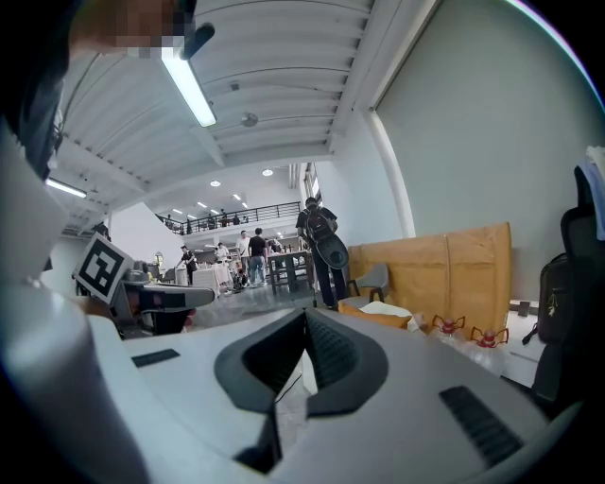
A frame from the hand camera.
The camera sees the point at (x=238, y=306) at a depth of 2.20 m.
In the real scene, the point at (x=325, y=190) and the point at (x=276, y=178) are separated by 2.24 m, point to point.
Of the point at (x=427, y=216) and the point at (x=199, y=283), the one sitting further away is the point at (x=199, y=283).
